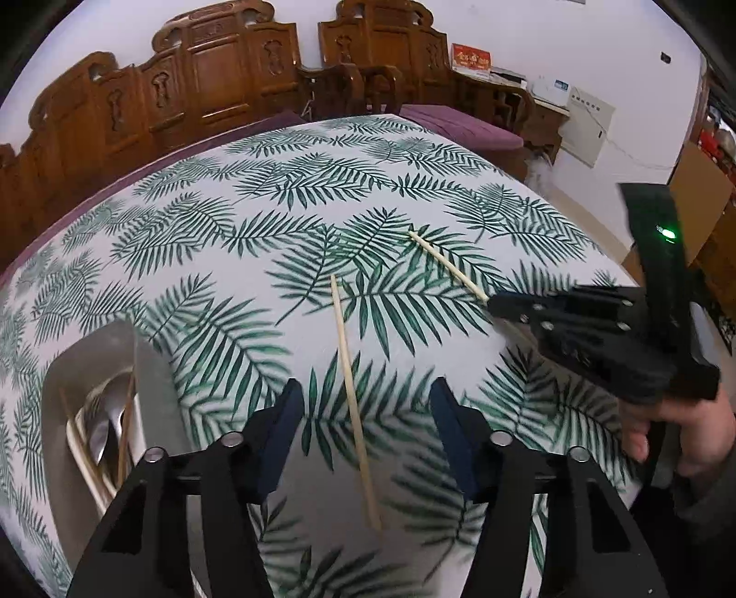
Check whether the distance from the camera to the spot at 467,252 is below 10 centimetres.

No.

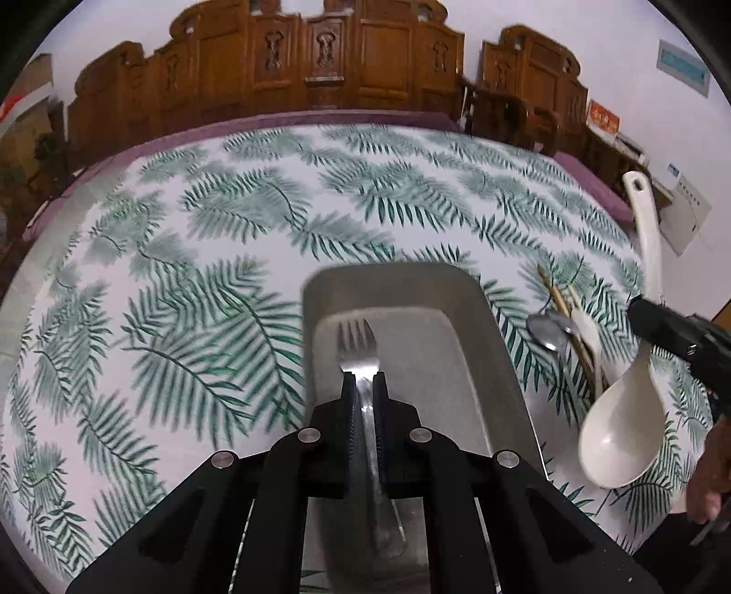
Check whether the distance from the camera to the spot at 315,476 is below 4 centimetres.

No.

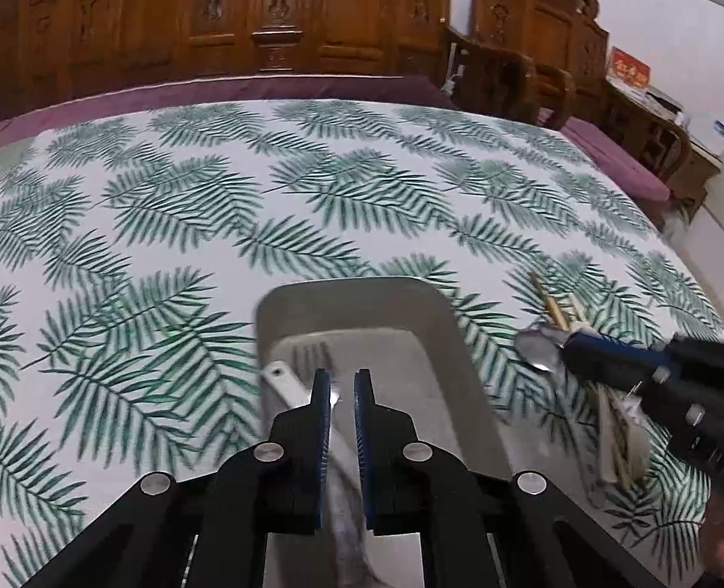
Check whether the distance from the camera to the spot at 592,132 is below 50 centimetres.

No.

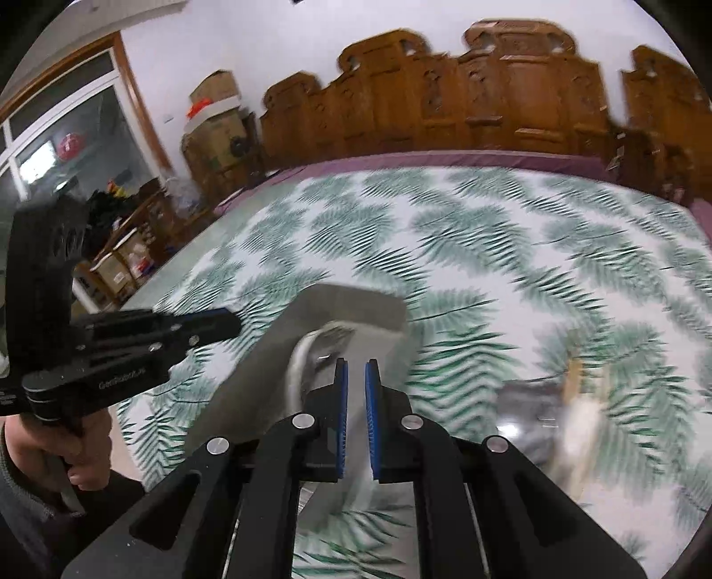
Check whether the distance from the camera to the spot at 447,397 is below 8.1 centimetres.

No.

